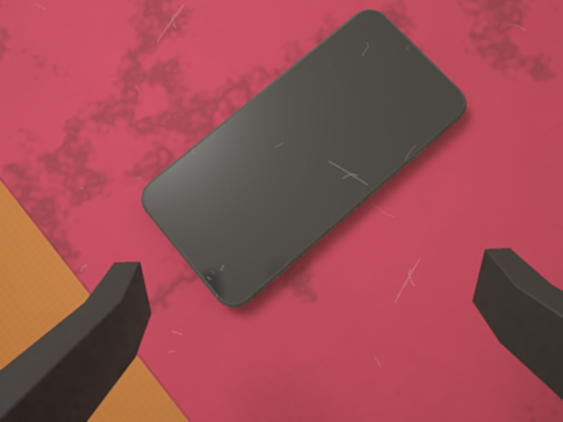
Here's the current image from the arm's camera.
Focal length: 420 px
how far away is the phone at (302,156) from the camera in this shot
202 mm
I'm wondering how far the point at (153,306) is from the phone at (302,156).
101 mm
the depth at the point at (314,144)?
203 mm
